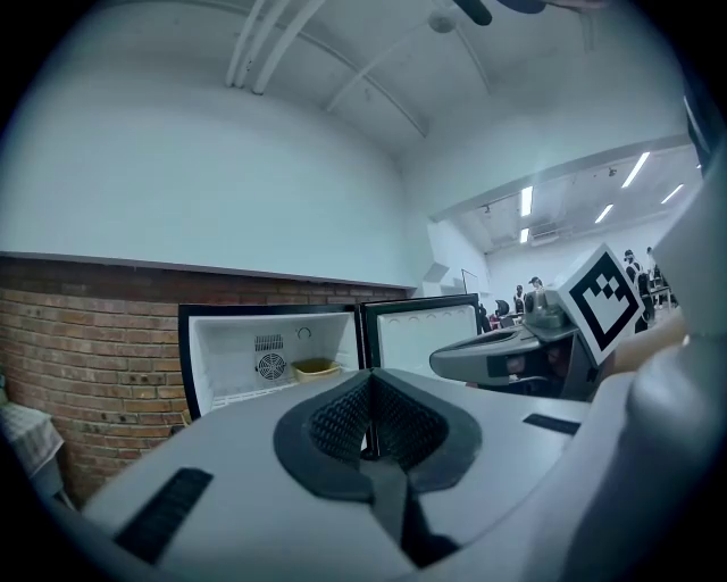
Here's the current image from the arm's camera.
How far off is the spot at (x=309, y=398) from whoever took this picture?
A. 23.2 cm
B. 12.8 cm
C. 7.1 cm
C

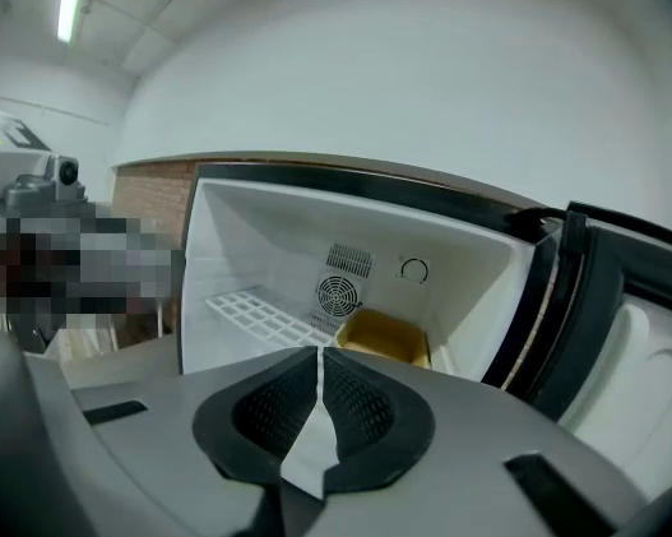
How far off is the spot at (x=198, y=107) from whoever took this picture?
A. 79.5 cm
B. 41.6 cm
A

